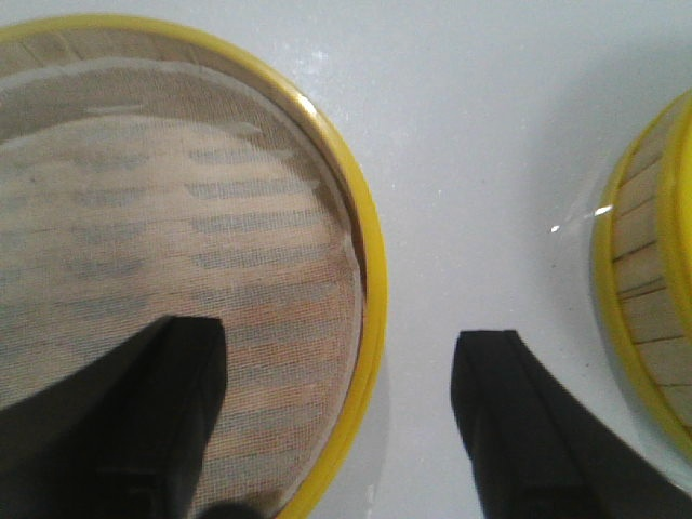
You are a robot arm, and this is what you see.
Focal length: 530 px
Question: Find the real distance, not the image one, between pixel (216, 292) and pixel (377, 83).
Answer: Roughly 13.7 cm in a straight line.

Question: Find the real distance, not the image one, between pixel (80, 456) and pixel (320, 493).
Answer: Roughly 10.9 cm in a straight line.

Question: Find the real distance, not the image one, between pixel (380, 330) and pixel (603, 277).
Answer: Roughly 11.5 cm in a straight line.

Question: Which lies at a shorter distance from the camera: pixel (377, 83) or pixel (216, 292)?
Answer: Pretty sure it's pixel (216, 292).

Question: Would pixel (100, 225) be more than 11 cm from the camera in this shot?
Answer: Yep

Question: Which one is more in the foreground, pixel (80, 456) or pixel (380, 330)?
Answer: Pixel (80, 456) is nearer the lens.

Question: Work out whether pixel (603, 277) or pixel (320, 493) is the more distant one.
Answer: It's pixel (603, 277).

